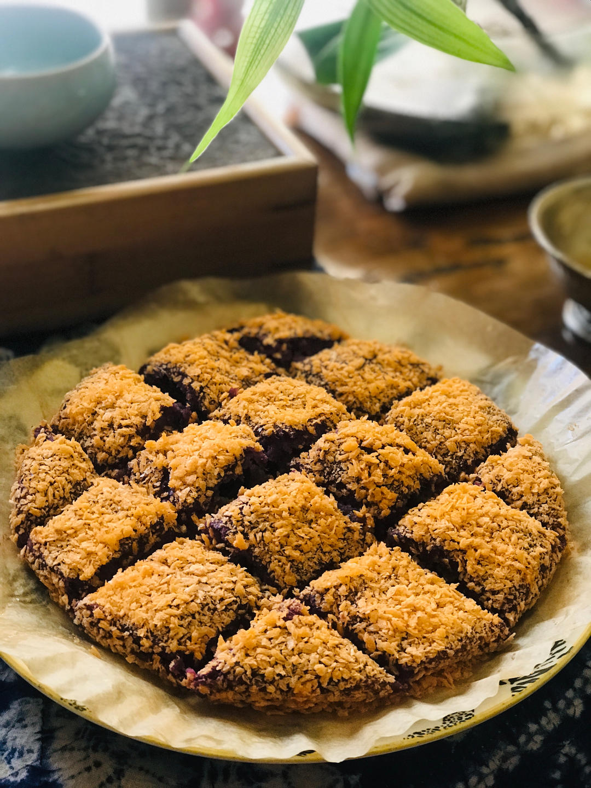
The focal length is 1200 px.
Q: Roughly how long would you say the square crumb-topped piece at x=404, y=614 is (cm)? A rough figure will do.
A: 6 cm.
Q: What's your best estimate of how long the round baked pastry is (cm)? A rough figure will do.
A: 19 cm.
